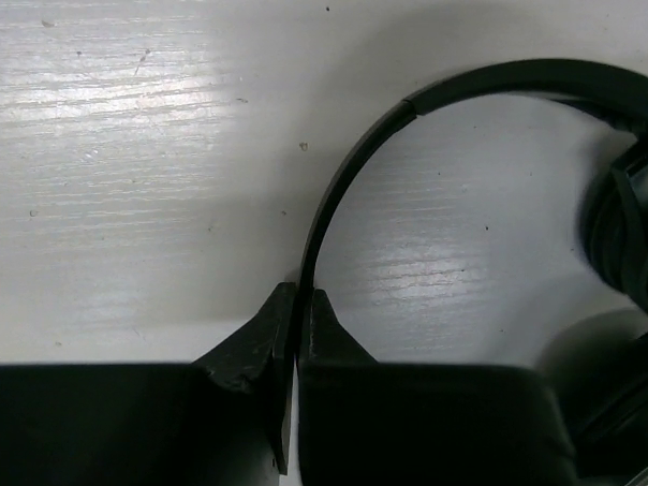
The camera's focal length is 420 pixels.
What's the depth of point 631,451 in this frame, in millimetres? Roughly is fine. -> 140 millimetres or so.
What distance is point 104,300 from the camera at, in millimetres? Roughly is fine. -> The camera is 144 millimetres from point 104,300.
How far is point 624,42 from where the picture was taken, in millimetres? Roughly is fine. -> Approximately 137 millimetres.
